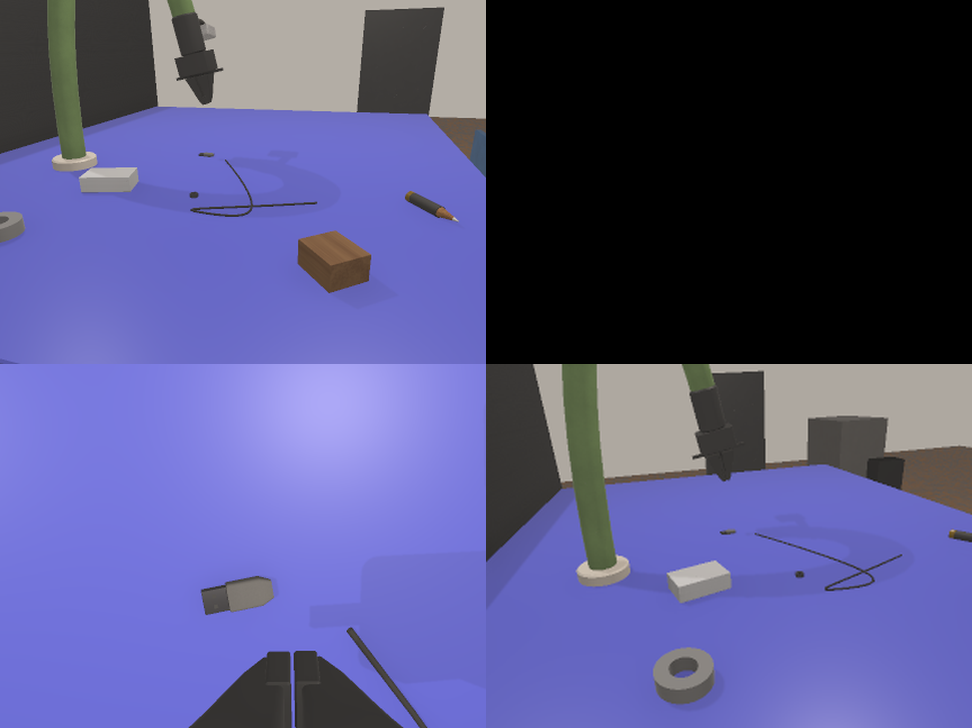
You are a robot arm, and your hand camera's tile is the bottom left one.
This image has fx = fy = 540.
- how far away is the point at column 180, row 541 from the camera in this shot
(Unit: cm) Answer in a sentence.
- The point at column 180, row 541 lies at roughly 26.0 cm from the camera.
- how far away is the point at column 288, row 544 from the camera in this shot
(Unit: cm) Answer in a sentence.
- The point at column 288, row 544 lies at roughly 26.6 cm from the camera.
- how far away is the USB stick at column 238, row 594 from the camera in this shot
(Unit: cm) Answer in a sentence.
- The USB stick at column 238, row 594 lies at roughly 26.0 cm from the camera.
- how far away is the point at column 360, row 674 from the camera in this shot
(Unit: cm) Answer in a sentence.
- The point at column 360, row 674 lies at roughly 28.5 cm from the camera.
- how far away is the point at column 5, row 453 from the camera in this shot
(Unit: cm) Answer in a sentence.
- The point at column 5, row 453 lies at roughly 24.3 cm from the camera.
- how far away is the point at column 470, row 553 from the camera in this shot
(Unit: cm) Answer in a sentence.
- The point at column 470, row 553 lies at roughly 27.9 cm from the camera.
